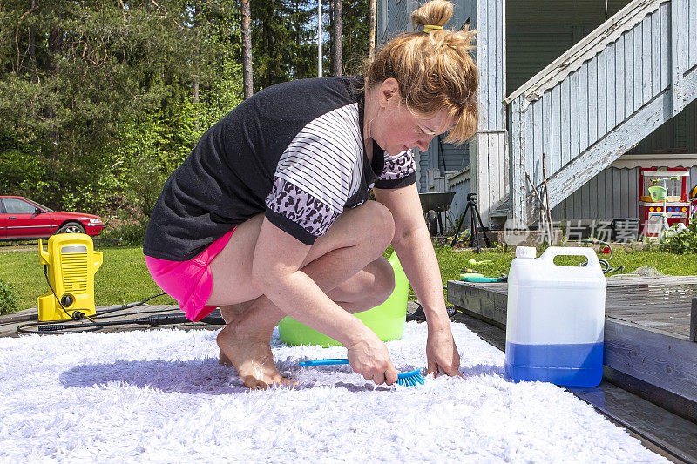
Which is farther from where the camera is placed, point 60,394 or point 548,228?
point 548,228

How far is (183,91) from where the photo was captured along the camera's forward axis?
18.3m

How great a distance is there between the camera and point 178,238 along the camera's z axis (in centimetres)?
176

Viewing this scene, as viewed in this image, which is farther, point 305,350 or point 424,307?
point 305,350

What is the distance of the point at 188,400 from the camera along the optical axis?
173 cm

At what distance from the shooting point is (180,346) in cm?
267

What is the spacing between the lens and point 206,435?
1.38m

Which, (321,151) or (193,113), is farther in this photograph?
(193,113)

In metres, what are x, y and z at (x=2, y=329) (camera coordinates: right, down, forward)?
(-1.85, 0.52, 3.37)

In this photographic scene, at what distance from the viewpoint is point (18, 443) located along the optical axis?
1364mm

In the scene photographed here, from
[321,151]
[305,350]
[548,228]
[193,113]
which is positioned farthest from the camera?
[193,113]

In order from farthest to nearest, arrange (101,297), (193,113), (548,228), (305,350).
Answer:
(193,113) → (548,228) → (101,297) → (305,350)

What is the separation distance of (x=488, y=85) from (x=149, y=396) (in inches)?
267

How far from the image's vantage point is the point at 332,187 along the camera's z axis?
154 centimetres

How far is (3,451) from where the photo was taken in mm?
1313

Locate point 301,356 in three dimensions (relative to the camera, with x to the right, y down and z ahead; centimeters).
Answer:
(-18, 47, 240)

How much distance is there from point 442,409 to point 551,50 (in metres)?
11.7

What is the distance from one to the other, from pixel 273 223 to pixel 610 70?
6.70 meters

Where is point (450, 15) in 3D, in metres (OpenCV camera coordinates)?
(0.26, -0.56, 1.63)

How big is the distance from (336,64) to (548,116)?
9.96 m

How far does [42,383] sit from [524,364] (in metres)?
1.51

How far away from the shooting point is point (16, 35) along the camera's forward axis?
53.7 feet

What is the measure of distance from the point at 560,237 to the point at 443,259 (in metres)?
1.38
